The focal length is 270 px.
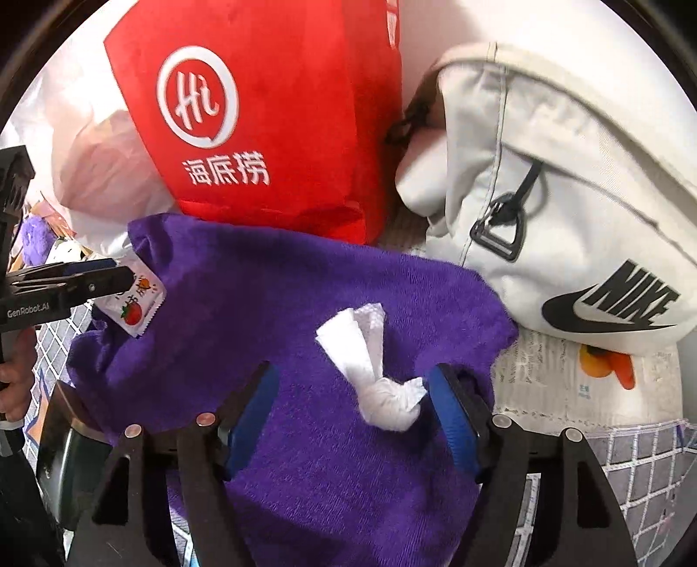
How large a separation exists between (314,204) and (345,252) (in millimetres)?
41

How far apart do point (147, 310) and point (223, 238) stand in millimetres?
106

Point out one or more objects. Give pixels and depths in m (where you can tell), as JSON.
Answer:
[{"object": "crumpled white tissue", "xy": [370, 367], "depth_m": 0.154}, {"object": "checked cover", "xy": [644, 458]}, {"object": "white Nike bag", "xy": [566, 196], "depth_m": 0.103}, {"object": "white logo", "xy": [231, 100], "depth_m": 0.122}, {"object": "purple towel", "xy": [269, 305], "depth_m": 0.205}]

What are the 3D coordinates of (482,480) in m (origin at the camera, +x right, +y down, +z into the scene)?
(0.037, 0.053, 0.058)

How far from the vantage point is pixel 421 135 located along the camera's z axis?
0.169 meters

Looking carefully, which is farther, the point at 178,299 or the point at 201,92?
the point at 178,299

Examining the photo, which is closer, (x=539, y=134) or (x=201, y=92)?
(x=539, y=134)

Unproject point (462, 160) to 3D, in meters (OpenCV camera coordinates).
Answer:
(0.065, -0.082, 0.137)

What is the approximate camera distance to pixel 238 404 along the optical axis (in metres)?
0.080

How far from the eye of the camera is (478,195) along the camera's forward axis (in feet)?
0.470

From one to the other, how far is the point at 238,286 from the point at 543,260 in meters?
0.228

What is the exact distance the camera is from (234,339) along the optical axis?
191 mm

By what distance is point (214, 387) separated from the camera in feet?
0.557

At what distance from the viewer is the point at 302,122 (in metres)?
0.130

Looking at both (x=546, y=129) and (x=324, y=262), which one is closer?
(x=546, y=129)

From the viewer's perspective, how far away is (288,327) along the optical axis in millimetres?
193

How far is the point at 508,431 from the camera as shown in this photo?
0.066 meters
